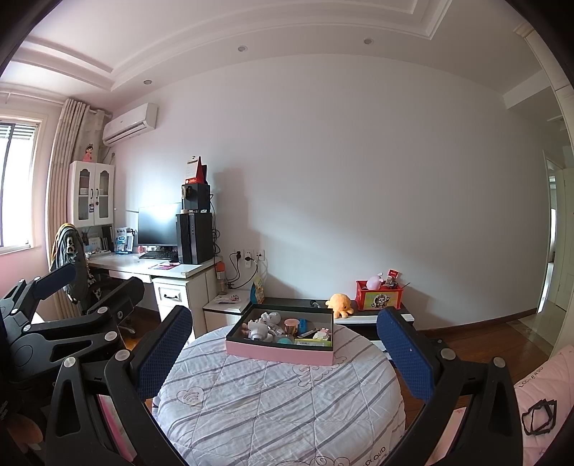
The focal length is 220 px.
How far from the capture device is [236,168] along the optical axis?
1.687 metres

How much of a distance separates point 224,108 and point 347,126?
1072 mm

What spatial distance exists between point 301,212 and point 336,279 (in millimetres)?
575

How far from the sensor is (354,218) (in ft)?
5.210

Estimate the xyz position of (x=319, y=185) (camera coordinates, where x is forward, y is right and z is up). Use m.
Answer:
(1.604, 0.270, 0.454)

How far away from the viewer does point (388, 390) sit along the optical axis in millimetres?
363

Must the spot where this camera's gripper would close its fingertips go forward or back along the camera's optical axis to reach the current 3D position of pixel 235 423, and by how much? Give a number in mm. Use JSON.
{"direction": "forward", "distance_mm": 171}

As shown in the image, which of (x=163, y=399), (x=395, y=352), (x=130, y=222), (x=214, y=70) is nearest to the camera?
(x=395, y=352)

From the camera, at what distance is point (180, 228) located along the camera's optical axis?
1437mm

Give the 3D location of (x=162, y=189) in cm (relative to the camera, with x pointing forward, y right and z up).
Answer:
(182.0, -113.3, 52.7)

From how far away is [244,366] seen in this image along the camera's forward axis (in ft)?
1.593

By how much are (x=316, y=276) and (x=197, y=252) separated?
0.899 meters

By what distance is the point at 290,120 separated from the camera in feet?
5.178

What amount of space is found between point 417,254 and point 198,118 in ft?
7.336

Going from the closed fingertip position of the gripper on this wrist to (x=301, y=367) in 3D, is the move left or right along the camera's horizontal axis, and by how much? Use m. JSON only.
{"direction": "right", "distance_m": 0.045}

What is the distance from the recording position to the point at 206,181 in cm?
174.2

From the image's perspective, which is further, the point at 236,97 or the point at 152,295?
the point at 152,295

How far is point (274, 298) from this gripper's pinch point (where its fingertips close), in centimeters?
165.8

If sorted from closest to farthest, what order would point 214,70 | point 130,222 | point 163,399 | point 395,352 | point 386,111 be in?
point 395,352 < point 163,399 < point 386,111 < point 214,70 < point 130,222

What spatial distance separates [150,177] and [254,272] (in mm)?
1413

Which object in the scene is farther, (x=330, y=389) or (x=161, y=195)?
(x=161, y=195)

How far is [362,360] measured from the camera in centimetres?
48.4

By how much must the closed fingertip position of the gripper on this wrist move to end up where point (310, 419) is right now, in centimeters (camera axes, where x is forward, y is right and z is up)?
(18.3, 4.9, -28.5)

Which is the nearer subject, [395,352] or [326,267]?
[395,352]

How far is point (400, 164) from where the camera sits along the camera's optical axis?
148.3 cm

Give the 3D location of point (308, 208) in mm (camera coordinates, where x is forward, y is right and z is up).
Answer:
(1634, 192, 279)

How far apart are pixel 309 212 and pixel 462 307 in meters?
1.694
